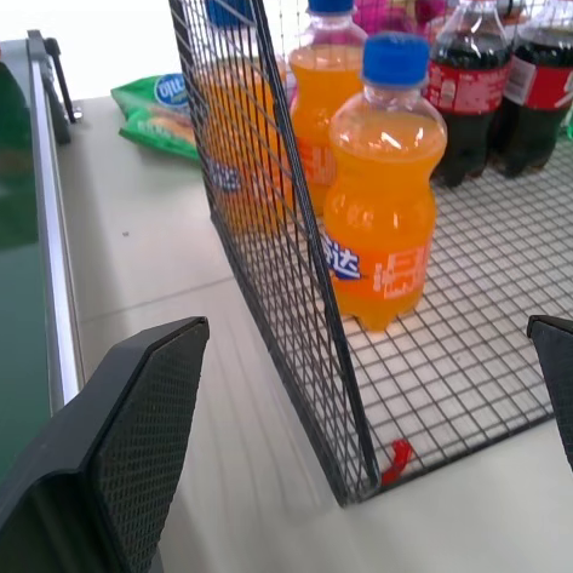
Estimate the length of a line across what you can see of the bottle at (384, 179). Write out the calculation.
Actual size ≈ 15.9 cm
Edge pixels: (374, 331), (395, 32)
Size in pixels = sqrt((395 - 374)^2 + (331 - 32)^2) = 300 px
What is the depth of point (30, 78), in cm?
41.8
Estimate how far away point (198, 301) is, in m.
0.306
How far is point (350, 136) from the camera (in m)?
0.221
